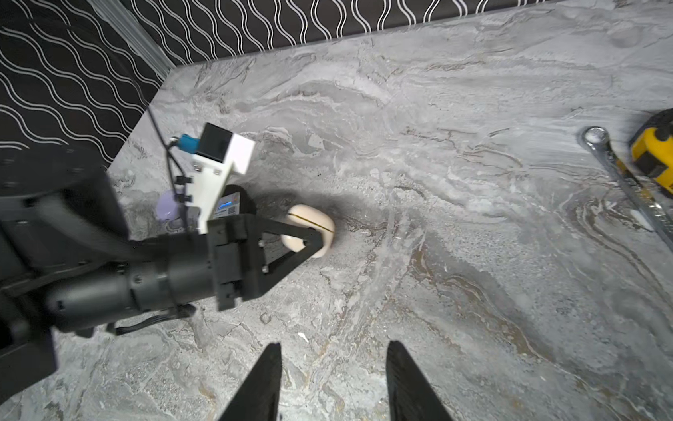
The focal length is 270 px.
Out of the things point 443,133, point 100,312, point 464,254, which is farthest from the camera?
point 443,133

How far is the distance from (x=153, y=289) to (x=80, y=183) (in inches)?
3.27

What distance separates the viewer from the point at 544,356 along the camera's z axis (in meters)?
0.22

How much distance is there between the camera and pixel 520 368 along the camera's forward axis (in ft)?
0.73

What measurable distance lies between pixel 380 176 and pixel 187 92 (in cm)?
50.5

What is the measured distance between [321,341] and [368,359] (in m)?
0.05

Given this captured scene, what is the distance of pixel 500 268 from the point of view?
0.847 ft

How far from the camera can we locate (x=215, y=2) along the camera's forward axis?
54.3cm

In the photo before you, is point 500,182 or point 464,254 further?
point 500,182

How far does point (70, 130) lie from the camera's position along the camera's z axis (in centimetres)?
55.0

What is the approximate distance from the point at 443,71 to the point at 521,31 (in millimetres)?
118

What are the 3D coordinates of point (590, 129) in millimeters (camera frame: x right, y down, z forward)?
(274, -82, 289)

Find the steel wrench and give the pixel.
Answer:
[660, 229]

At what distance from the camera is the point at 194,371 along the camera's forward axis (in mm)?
305

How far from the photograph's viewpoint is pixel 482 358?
0.23 m

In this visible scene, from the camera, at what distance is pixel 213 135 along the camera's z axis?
236 mm

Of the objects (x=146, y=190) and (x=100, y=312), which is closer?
(x=100, y=312)

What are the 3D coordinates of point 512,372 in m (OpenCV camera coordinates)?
(0.145, 0.124, 0.223)
